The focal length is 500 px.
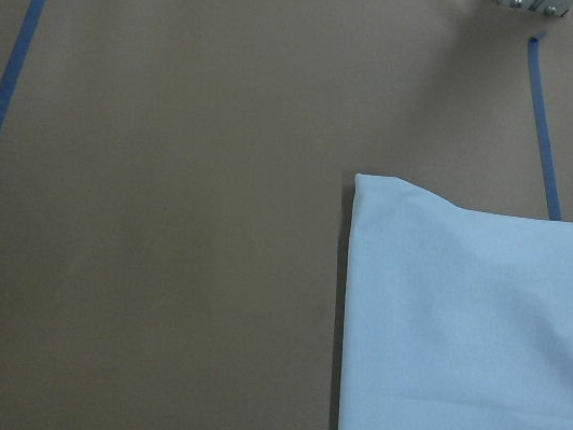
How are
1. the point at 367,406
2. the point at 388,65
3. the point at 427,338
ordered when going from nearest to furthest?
the point at 367,406 < the point at 427,338 < the point at 388,65

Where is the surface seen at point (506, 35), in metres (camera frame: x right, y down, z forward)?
(0.191, -0.156, 0.433)

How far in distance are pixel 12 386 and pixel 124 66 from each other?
22.0cm

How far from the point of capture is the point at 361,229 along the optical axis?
340 mm

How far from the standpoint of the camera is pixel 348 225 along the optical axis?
342mm

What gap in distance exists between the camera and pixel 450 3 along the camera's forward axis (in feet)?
1.430

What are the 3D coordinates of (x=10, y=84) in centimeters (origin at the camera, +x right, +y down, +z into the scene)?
(-18.8, -8.9, 33.7)

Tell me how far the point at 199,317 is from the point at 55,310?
8.3 cm

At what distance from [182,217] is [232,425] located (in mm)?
129

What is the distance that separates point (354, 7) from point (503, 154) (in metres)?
0.170

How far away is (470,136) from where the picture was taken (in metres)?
0.387

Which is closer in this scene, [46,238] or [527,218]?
[46,238]

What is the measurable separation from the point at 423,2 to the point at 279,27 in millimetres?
134

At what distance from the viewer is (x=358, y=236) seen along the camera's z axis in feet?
1.110

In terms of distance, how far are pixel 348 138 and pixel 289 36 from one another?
0.323ft

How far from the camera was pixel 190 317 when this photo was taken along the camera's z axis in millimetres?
301

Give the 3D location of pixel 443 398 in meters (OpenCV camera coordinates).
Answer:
(0.095, 0.111, 0.306)

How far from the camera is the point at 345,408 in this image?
29.5cm

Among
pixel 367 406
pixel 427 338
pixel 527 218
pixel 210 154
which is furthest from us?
pixel 527 218

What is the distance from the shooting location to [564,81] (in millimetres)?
425

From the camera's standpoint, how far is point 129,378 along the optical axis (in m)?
0.283

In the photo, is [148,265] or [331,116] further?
[331,116]

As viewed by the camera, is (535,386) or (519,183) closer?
(535,386)
